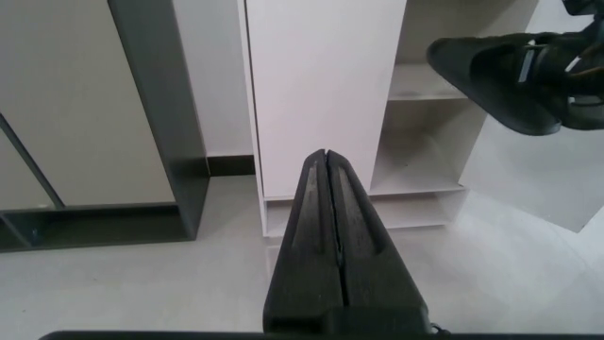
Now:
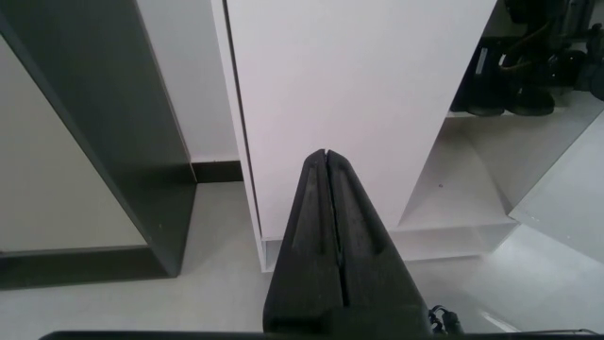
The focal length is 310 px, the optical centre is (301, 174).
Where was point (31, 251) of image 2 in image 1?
[87, 206]
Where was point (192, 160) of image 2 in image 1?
[207, 154]
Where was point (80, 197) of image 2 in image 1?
[134, 153]
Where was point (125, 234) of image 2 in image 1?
[160, 191]
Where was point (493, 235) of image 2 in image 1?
[451, 204]
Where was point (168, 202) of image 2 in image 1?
[190, 177]
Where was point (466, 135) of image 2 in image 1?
[427, 131]
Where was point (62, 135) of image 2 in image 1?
[134, 99]
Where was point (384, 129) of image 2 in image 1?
[348, 99]
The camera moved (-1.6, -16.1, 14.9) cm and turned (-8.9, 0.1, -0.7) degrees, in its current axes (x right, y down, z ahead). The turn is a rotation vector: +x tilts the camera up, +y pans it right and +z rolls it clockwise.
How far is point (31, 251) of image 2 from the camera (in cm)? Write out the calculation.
Match in image 1: (87, 206)
Lens distortion: small
Without the rotation = (87, 206) rotated by (8.9, -0.1, 0.7) degrees = (87, 155)
Shift in y = 155 - 251 = -96 px
Pixels from centre = 155 - 174 = -19 px
Depth = (focal length · move down - pixels from centre · move ahead) / shift = (310 · (-16.1) - (-19) · 14.9) / (-96) = (-4991 - (-283.1)) / (-96) = -4707.9 / (-96) = 49.0 cm
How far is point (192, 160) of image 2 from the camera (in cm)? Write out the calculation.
Match in image 1: (207, 154)
Lens distortion: small
Without the rotation = (207, 154) rotated by (8.9, -0.1, 0.7) degrees = (205, 104)
Shift in y = 104 - 160 = -56 px
Pixels from centre = 104 - 174 = -70 px
Depth = (focal length · move down - pixels from centre · move ahead) / shift = (310 · (-16.1) - (-70) · 14.9) / (-56) = (-4991 - (-1043)) / (-56) = -3948 / (-56) = 70.5 cm
